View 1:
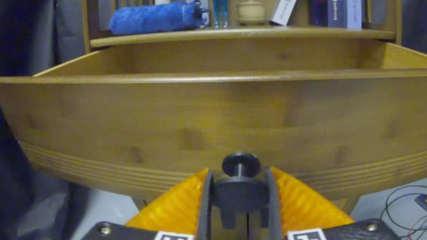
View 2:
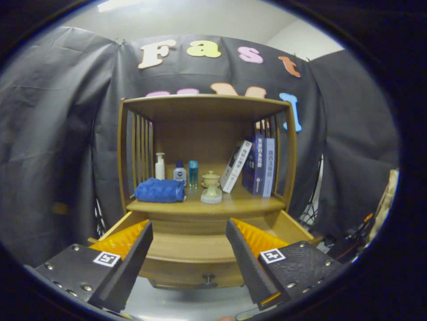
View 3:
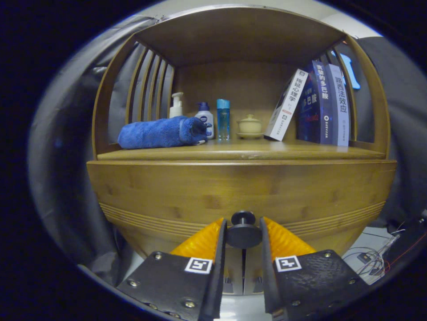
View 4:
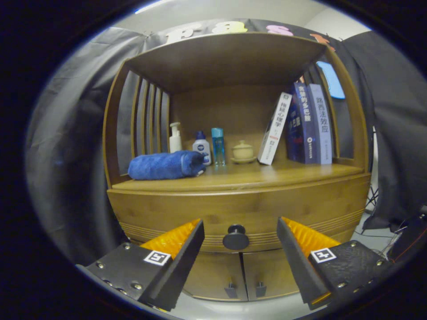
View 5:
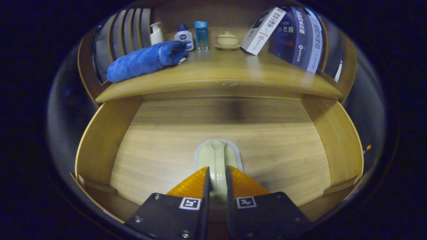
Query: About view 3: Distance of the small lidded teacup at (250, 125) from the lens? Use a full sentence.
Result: The depth of the small lidded teacup at (250, 125) is 38.8 cm.
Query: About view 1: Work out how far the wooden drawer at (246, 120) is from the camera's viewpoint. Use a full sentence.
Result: Looking through the camera, the wooden drawer at (246, 120) is about 15.6 cm away.
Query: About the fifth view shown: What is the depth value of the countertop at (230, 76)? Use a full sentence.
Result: Looking through the camera, the countertop at (230, 76) is about 14.7 cm away.
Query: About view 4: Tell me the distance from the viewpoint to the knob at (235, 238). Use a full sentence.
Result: Along the camera's viewing axis, the knob at (235, 238) is 17.3 cm out.
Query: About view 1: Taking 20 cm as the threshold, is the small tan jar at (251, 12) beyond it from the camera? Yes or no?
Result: Yes
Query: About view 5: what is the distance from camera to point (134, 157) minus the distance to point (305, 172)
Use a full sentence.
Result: How much farther point (134, 157) is than point (305, 172) from the camera: 4.4 cm.
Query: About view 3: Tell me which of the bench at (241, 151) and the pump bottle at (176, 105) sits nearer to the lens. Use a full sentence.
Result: Of the bench at (241, 151) and the pump bottle at (176, 105), the camera is closer to the bench.
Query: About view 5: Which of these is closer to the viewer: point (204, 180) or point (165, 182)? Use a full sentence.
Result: Looking at point (204, 180) and point (165, 182), what sits nearer the lens is point (204, 180).
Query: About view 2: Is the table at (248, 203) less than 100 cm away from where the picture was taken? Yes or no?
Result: Yes
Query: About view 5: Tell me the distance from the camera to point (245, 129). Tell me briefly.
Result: Point (245, 129) has a depth from the camera of 22.7 cm.
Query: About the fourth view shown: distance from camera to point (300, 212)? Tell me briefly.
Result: The z-distance from the camera to point (300, 212) is 18.2 cm.
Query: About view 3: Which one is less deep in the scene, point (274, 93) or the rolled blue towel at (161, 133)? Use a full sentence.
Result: Of point (274, 93) and the rolled blue towel at (161, 133), nearest the camera position is the rolled blue towel at (161, 133).
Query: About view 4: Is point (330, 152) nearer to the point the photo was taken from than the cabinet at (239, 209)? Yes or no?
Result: No
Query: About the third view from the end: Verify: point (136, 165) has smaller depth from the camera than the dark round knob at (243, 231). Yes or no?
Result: No
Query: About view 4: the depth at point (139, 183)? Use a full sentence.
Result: Relative to the camera, point (139, 183) sits at a depth of 29.0 cm.
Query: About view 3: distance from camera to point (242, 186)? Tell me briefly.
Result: The depth of point (242, 186) is 15.7 cm.
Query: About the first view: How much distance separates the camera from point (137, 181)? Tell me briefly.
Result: Point (137, 181) has a depth from the camera of 19.5 cm.
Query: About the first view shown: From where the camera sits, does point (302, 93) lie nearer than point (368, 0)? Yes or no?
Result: Yes
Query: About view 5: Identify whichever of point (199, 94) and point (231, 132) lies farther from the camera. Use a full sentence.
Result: Between point (199, 94) and point (231, 132), the greater distance from the camera belongs to point (199, 94).
